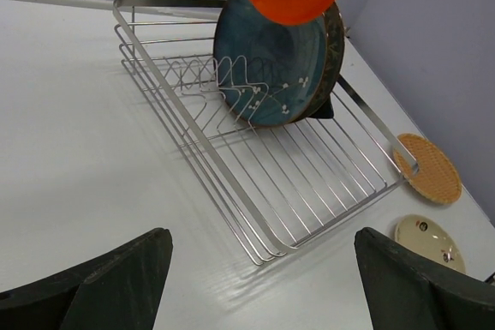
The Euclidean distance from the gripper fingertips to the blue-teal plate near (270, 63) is 15.9 in.
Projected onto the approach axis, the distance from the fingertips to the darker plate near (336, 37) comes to 14.0 in.
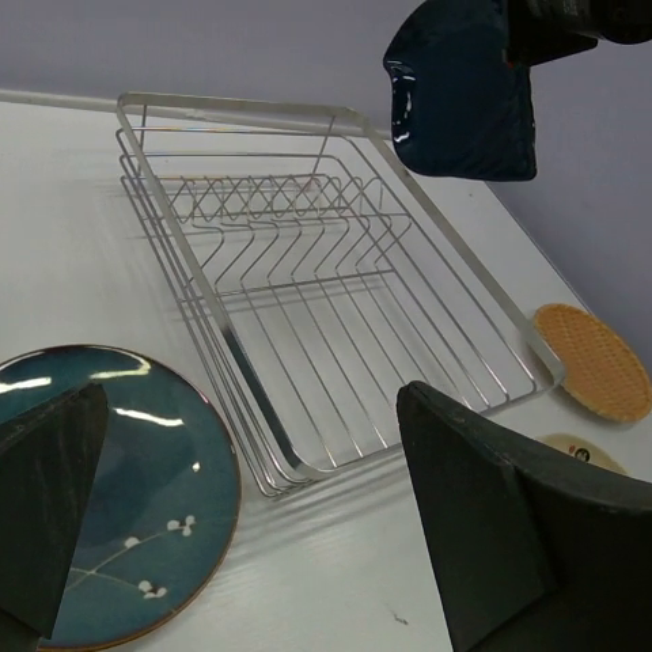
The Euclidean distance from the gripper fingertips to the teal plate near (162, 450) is 11.0 in.
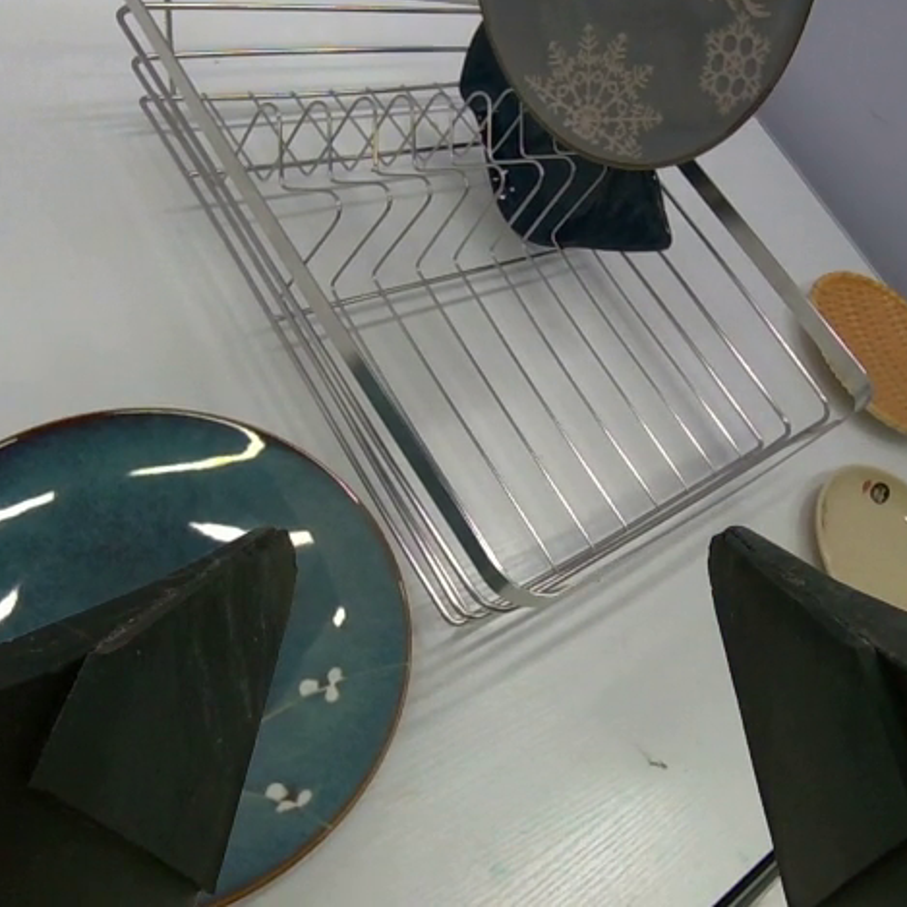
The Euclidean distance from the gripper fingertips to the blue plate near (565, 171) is 16.5 in.
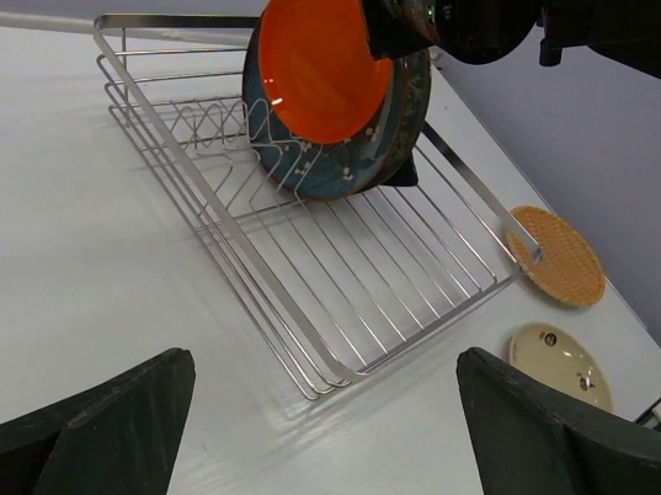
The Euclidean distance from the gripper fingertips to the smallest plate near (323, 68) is 15.3 in.
